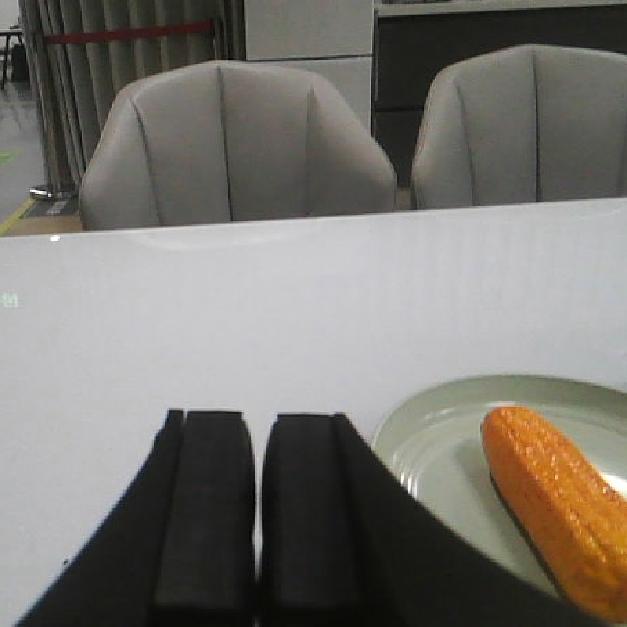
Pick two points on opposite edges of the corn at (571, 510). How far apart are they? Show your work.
Real span ≈ 4.4 cm
Opposite edges: (534, 545), (605, 481)
Span in pixels = √((605 - 534)² + (545 - 481)²) = 96 px
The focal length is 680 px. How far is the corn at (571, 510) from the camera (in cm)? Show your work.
Distance from the camera = focal length · real span / span in pixels = 680 · 4.4 / 96 = 31.2 cm
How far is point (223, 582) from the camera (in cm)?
7.4
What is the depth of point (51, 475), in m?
0.416
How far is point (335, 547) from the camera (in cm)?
8.3
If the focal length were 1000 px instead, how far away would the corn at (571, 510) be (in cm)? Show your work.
Distance from the camera = focal length · real span / span in pixels = 1000 · 4.4 / 96 = 45.8 cm
